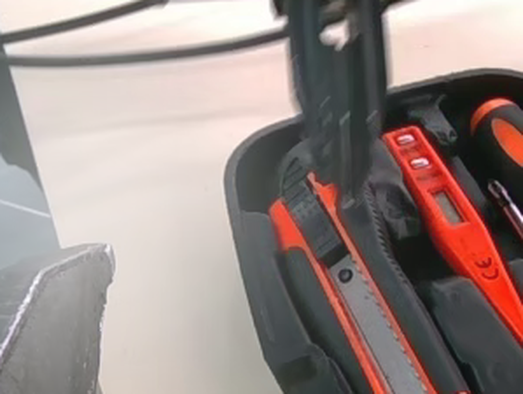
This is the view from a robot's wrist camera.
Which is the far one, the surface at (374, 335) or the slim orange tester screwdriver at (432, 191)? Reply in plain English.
Comparing the slim orange tester screwdriver at (432, 191) and the surface at (374, 335), the more distant object is the slim orange tester screwdriver at (432, 191).
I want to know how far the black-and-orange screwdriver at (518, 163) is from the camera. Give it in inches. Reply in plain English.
The black-and-orange screwdriver at (518, 163) appears at a camera distance of 10.0 inches.
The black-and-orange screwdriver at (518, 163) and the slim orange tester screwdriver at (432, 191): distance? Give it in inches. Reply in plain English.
The distance of the black-and-orange screwdriver at (518, 163) from the slim orange tester screwdriver at (432, 191) is about 1.3 inches.
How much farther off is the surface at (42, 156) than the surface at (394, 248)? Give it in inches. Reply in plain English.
The difference in camera distance, the surface at (42, 156) minus the surface at (394, 248), is 3.2 inches.
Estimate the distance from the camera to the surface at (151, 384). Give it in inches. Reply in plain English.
Along the camera's viewing axis, the surface at (151, 384) is 9.3 inches out.
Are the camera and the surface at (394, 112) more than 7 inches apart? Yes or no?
yes
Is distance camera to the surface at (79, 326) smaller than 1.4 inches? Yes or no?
no
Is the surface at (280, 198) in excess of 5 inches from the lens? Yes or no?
yes
